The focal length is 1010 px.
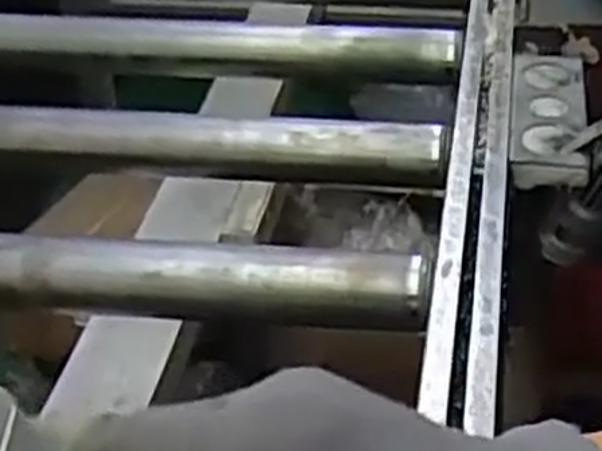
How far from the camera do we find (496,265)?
1.970 feet

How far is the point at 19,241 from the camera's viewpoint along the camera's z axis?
2.213 ft

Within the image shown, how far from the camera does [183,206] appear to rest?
1059 mm

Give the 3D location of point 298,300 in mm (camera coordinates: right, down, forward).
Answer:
(-1, 46, 641)

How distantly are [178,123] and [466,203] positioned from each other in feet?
0.778

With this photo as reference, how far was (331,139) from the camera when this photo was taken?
29.41 inches

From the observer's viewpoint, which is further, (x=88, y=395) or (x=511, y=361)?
(x=511, y=361)

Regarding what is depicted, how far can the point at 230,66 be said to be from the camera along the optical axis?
0.894 m

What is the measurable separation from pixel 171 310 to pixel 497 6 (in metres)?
0.407

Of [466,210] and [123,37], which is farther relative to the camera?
[123,37]

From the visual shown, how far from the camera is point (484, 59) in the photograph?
2.598 ft

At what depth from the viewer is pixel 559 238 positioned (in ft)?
2.403

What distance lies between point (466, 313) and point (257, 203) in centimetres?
48.1

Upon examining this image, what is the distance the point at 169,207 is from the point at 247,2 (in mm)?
224

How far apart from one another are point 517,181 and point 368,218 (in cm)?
66.0

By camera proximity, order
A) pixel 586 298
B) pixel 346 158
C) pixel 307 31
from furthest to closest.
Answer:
1. pixel 586 298
2. pixel 307 31
3. pixel 346 158

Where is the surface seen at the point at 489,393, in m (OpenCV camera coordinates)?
(0.098, 0.088, 0.527)

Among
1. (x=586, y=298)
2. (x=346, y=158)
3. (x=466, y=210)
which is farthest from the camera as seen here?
(x=586, y=298)

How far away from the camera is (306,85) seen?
89.7 centimetres

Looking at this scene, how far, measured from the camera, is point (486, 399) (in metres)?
0.524

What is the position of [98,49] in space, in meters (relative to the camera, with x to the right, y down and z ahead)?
(-0.175, -0.155, 0.906)
